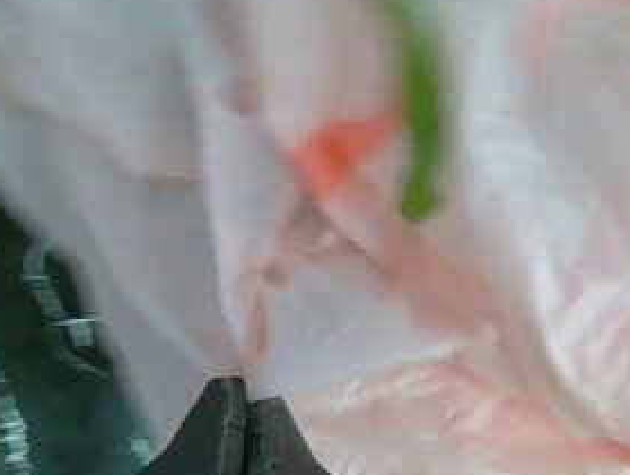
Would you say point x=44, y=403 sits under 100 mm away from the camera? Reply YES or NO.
NO
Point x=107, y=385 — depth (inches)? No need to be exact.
10
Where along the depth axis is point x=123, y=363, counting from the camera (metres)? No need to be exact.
0.26
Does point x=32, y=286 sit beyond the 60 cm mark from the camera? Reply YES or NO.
NO
